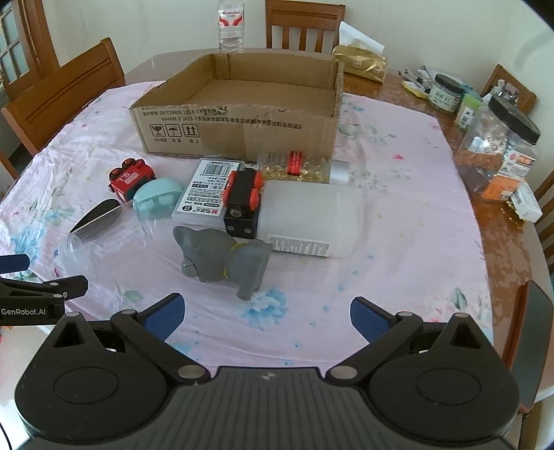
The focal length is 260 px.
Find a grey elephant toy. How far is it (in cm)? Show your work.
Position in the image: (214, 257)
Edge pixels: (181, 249), (263, 273)
Apparent size = √((263 - 181)² + (273 - 249)²) = 85 px
Real size ≈ 6.5 cm
Distance = focal length · real size / apparent size = 260 · 6.5 / 85 = 19.9 cm
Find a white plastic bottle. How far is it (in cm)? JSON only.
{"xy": [235, 35], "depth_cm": 46.3}
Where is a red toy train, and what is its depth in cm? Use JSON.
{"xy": [133, 174], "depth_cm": 25.9}
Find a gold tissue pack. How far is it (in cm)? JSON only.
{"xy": [362, 63], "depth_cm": 46.1}
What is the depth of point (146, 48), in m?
1.130
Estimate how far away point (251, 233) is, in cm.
23.6
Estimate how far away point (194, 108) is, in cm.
24.6
